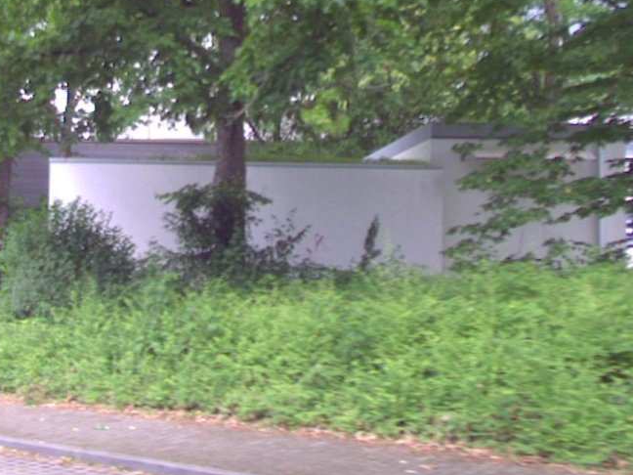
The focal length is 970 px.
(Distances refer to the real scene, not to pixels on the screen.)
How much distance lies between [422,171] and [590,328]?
872 centimetres

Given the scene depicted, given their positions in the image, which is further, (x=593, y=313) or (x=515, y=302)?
(x=515, y=302)

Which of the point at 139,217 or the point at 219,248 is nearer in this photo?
the point at 219,248

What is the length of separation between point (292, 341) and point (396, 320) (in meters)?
0.94

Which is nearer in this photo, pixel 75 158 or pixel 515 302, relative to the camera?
pixel 515 302

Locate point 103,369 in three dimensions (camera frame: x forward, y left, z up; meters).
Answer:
(9.50, 2.11, -1.28)

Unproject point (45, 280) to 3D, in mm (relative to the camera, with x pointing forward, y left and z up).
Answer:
(11740, 3346, -515)

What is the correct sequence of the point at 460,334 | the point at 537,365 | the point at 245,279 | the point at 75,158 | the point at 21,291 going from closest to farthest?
1. the point at 537,365
2. the point at 460,334
3. the point at 21,291
4. the point at 245,279
5. the point at 75,158

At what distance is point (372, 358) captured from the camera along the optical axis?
8684 mm

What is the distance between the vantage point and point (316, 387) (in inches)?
334

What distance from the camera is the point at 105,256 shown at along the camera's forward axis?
1307cm

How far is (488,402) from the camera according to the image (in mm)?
7800

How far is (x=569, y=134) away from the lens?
50.1 feet

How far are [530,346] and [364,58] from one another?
110 inches

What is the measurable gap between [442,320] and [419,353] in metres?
0.86

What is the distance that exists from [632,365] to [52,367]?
5.25 m

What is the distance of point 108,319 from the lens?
408 inches

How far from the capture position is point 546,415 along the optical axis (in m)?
7.47

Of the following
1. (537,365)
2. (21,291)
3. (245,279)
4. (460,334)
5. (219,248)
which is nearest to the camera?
(537,365)

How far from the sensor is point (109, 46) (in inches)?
416

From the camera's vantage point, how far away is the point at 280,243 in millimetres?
14284

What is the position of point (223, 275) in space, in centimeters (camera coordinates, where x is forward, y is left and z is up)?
(1220, 117, -46)

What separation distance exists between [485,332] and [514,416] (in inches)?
45.0
